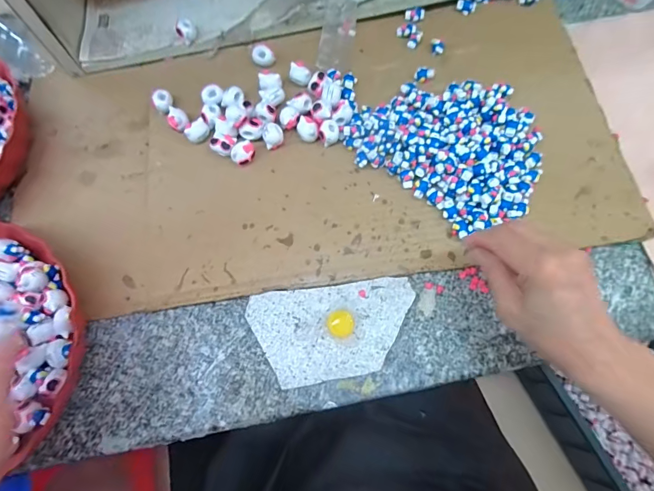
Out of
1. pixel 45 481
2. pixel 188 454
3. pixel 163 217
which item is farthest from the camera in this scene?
pixel 45 481

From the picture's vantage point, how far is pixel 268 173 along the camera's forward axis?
0.409m

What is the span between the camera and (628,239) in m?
0.367

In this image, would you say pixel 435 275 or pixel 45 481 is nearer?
pixel 435 275

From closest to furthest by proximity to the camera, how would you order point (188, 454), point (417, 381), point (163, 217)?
point (417, 381) < point (163, 217) < point (188, 454)

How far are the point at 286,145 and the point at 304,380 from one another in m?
0.248

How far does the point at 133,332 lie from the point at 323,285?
195 millimetres

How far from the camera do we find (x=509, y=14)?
1.528 ft

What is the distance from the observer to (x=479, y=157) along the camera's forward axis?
1.223ft

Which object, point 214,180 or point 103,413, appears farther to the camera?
point 214,180

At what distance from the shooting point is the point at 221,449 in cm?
42.9

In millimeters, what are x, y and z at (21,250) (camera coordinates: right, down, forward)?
(-299, 5, 364)

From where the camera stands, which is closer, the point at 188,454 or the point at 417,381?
the point at 417,381

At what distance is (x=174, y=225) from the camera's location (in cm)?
39.5

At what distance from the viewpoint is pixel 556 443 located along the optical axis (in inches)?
36.57

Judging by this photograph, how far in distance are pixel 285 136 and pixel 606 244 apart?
34.8 cm

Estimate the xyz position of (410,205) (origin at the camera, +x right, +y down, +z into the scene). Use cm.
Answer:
(8.7, -4.2, 38.6)

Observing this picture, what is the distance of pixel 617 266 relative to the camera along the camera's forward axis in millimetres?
366

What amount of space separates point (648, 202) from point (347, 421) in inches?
15.94

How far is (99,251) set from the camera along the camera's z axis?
0.392 metres

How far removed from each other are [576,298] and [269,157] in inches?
12.30

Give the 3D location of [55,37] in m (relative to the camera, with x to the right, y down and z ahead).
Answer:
(-0.301, -0.231, 0.413)

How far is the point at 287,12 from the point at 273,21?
0.079ft
